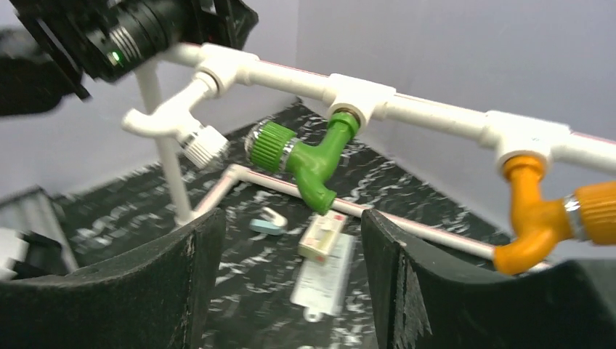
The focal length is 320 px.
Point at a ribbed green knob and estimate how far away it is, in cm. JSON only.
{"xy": [272, 137], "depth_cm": 23.8}
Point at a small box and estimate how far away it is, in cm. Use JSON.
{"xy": [317, 243], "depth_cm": 58.4}
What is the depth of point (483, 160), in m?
0.676
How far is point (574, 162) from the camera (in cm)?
26.3
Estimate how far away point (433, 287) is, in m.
0.067
